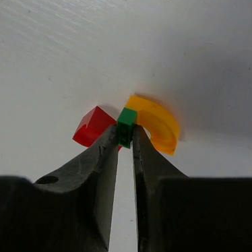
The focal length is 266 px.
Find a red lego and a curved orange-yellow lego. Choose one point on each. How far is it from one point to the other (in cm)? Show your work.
Red lego: pixel (92, 127), depth ≈ 15.2 cm
Curved orange-yellow lego: pixel (158, 122), depth ≈ 14.6 cm
Offset across the image ≈ 3.7 cm
Depth offset = 15.2 - 14.6 = 0.6 cm
Total distance = √(offset across the image² + depth offset²) = √(3.7² + 0.6²) = 3.7 cm
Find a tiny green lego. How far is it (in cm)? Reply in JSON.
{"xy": [127, 124], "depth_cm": 13.5}
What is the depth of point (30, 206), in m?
0.036
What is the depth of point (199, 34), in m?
0.121
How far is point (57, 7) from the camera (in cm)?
12.6
